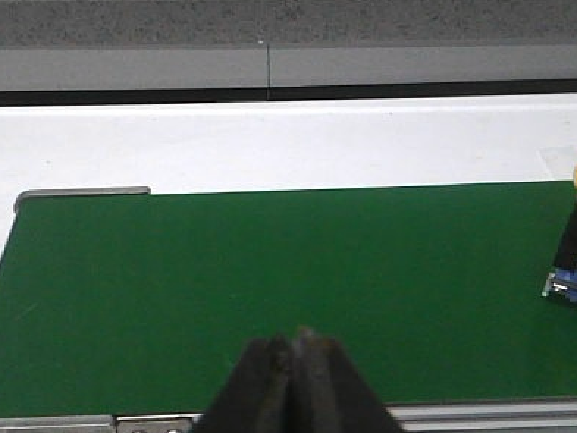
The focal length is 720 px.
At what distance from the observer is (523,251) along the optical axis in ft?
1.29

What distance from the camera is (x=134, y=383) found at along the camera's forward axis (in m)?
0.33

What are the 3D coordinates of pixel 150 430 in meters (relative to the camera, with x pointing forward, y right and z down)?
(0.322, -0.062, 0.096)

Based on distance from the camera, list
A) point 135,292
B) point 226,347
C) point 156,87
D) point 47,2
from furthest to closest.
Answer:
point 156,87 → point 47,2 → point 135,292 → point 226,347

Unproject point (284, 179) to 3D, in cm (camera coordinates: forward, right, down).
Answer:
(54.6, -0.3, -2.8)

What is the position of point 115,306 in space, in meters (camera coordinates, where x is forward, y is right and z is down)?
(0.368, -0.088, 0.046)

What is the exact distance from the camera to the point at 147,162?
1.838ft

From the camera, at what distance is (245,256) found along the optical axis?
0.39 meters

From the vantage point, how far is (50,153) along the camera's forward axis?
22.32 inches

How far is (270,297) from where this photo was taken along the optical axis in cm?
37.2

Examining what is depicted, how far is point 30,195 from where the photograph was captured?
428mm

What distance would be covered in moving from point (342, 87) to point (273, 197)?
226 millimetres

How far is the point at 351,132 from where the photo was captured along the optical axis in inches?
23.17

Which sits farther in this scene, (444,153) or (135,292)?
(444,153)

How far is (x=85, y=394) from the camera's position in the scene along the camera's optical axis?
32.8 centimetres

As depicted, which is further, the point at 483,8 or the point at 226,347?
the point at 483,8

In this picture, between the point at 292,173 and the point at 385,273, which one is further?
the point at 292,173

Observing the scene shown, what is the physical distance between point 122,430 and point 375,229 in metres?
0.17

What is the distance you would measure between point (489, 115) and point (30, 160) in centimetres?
37.4

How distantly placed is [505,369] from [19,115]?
450 millimetres

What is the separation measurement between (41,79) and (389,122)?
293 millimetres

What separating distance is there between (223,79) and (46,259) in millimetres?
271

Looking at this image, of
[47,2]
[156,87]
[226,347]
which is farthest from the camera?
[156,87]
